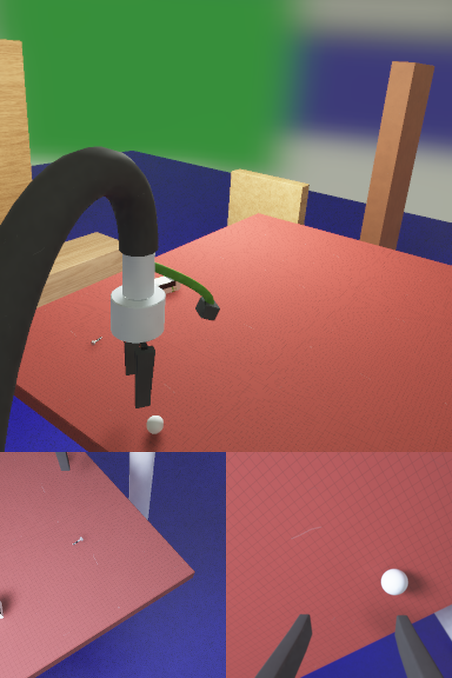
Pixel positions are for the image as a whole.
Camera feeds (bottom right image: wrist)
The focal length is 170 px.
**How far are you from the ball @ [394, 582]? Measure from the fingertips.**
It's 5 cm.

